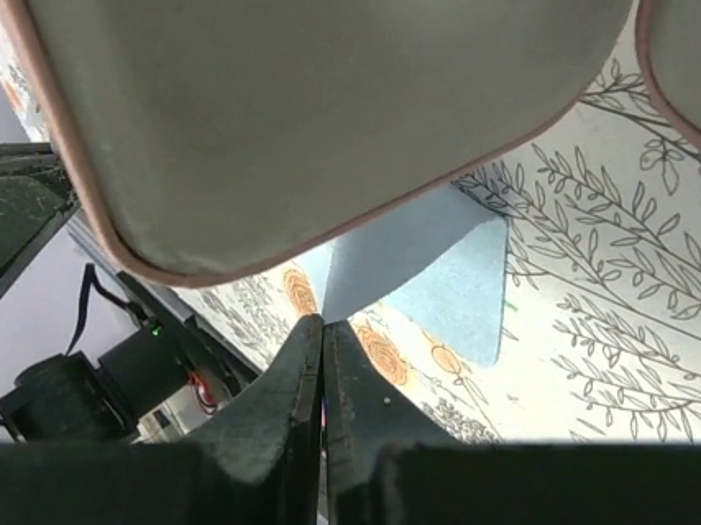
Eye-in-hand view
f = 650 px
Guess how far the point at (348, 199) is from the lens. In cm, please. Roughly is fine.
7
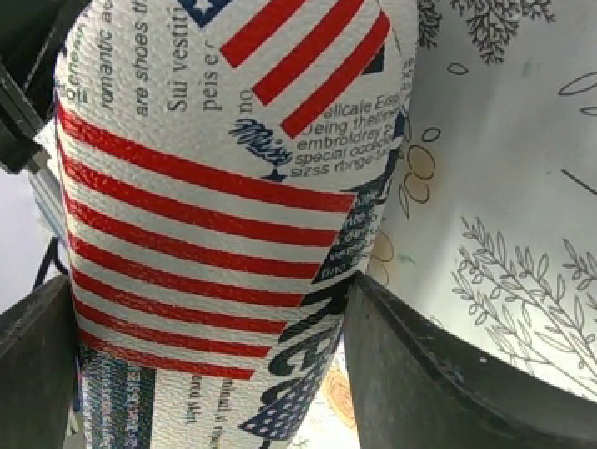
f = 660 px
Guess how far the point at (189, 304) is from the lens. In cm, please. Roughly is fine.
12
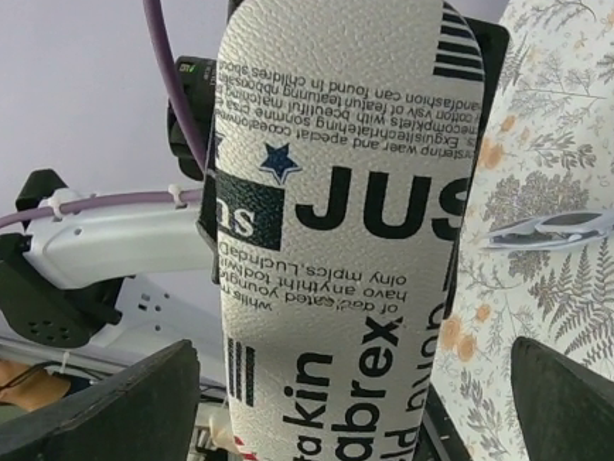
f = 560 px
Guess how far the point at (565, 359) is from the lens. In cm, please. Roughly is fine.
11
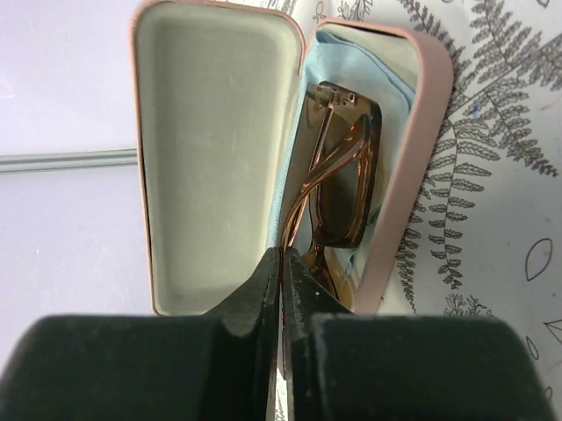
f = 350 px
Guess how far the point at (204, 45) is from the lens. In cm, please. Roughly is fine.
13
